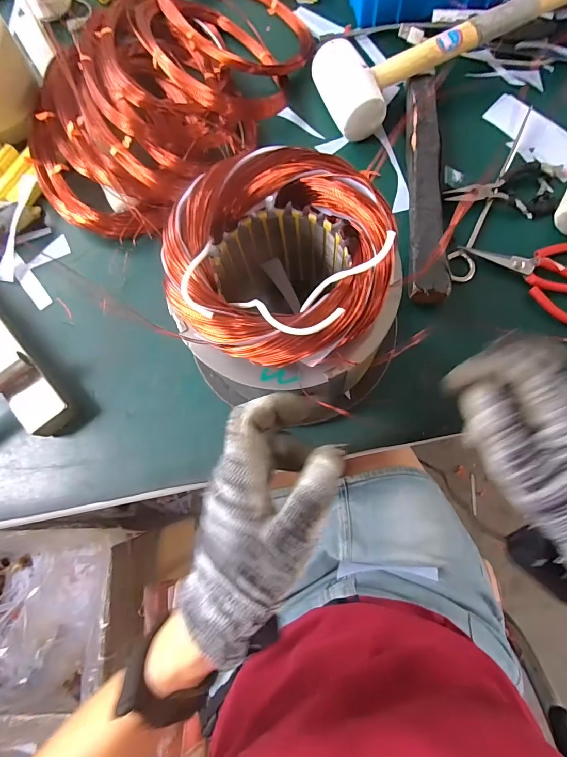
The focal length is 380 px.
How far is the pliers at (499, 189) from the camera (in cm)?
41.4
